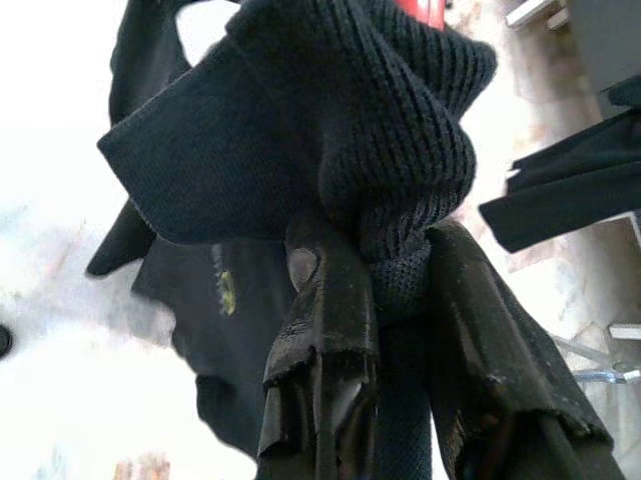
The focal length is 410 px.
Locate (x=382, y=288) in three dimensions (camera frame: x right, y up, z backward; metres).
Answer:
(0.011, -0.010, -0.073)

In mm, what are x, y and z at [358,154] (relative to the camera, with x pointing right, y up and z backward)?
(6, 13, -67)

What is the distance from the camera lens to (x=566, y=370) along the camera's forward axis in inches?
2.39

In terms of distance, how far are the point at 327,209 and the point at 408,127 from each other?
25mm

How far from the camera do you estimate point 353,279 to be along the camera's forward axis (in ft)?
0.219

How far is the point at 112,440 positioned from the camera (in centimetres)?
68.5

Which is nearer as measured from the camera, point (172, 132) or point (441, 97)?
point (441, 97)

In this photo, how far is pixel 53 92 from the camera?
712mm

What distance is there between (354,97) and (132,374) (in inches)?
30.54

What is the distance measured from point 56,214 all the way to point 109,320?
0.202m

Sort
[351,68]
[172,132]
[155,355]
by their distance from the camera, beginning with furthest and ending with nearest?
1. [155,355]
2. [172,132]
3. [351,68]

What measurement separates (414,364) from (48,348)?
761 mm

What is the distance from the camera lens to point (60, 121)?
27.98 inches

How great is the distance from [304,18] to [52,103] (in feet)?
2.689

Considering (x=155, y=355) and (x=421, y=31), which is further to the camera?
(x=155, y=355)

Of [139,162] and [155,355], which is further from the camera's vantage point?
[155,355]

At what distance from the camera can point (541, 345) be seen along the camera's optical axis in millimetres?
60

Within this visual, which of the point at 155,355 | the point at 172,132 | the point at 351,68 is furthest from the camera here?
the point at 155,355

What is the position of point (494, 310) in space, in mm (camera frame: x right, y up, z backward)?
(27, -12, -62)

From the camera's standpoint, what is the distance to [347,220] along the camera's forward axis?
0.079 meters

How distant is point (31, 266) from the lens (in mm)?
663

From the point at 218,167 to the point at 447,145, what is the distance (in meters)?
0.061

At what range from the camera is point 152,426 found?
0.716 m
